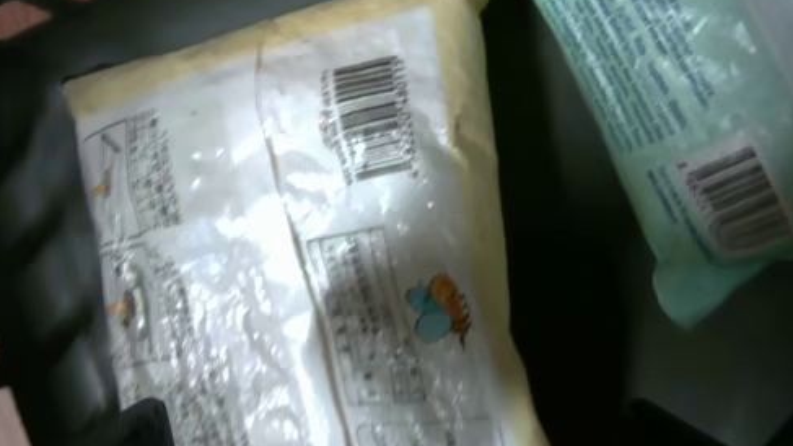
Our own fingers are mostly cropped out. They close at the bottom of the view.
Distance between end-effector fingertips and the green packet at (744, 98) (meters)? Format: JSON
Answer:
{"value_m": 0.097}
